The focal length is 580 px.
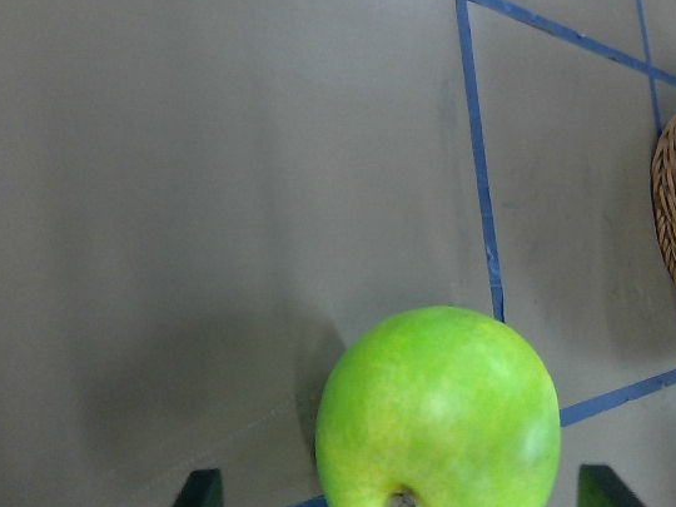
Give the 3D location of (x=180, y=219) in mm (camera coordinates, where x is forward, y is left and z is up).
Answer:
(194, 52, 11)

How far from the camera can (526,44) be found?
0.344 metres

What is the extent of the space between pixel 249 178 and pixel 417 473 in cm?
11.6

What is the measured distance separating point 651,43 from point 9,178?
478 millimetres

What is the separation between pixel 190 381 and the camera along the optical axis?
187 millimetres

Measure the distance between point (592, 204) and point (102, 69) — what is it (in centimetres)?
29.8

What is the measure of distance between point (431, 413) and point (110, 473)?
0.311 ft

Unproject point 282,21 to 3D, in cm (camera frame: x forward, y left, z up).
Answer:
(23.3, 2.2, 9.1)

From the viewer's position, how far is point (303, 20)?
23.9 cm

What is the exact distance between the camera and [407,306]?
0.252 m

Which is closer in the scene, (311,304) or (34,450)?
(34,450)

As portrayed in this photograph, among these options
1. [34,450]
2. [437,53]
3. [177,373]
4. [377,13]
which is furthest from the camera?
[437,53]

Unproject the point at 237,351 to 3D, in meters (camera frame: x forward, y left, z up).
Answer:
(0.199, 0.035, -0.034)

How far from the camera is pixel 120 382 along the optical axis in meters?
0.174

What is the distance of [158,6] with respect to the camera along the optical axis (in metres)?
0.201

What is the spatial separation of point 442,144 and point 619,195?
17.7 centimetres

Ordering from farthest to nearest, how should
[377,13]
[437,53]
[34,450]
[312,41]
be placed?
[437,53] > [377,13] > [312,41] > [34,450]

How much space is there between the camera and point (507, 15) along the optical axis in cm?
33.6

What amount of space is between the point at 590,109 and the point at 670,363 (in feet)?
0.617

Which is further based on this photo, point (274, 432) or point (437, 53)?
point (437, 53)

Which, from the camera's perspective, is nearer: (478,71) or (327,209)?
(327,209)

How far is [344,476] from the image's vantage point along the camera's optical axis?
6.89 inches

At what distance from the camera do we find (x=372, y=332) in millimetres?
198
